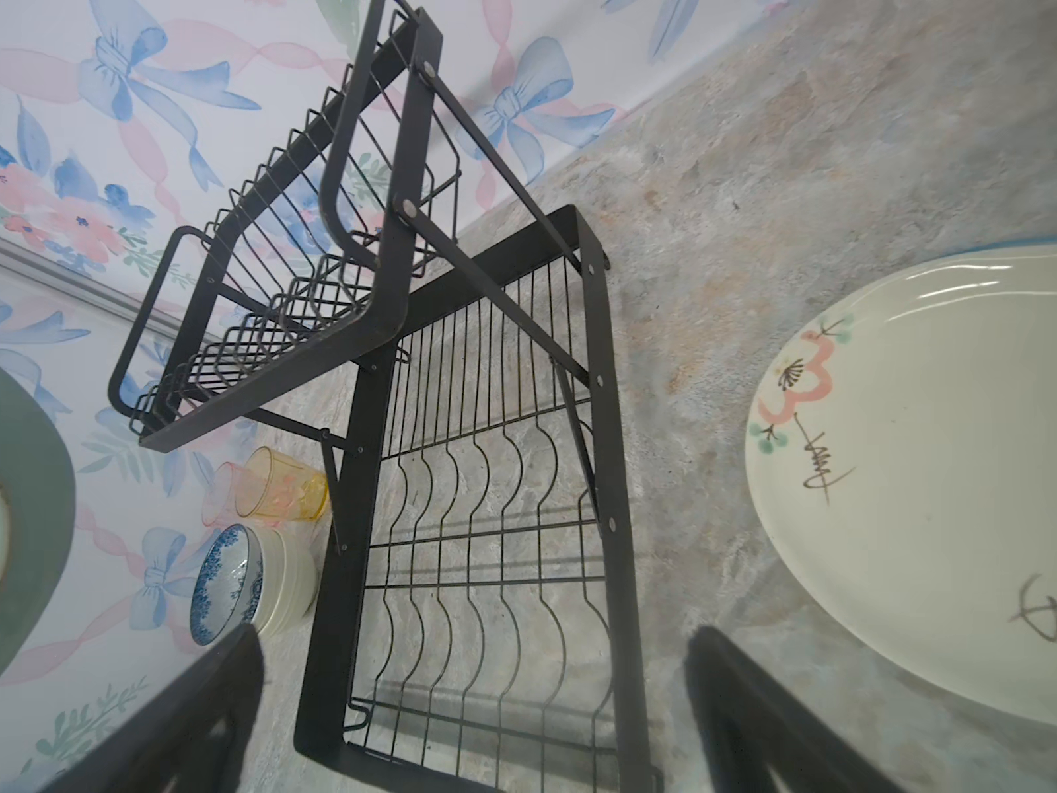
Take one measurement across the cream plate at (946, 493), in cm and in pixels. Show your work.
Real size ~ 19.7 cm
Opposite edges: (943, 258), (943, 688)
Size in pixels = 688 - 258 = 430 px
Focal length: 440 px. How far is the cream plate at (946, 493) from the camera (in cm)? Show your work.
Depth = focal length * real size / size in pixels = 440 * 19.7 / 430 = 20.2 cm
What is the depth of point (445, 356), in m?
0.527
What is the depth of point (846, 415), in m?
0.251
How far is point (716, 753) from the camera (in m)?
0.083
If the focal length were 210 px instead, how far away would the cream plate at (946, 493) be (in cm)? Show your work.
Depth = focal length * real size / size in pixels = 210 * 19.7 / 430 = 9.6 cm
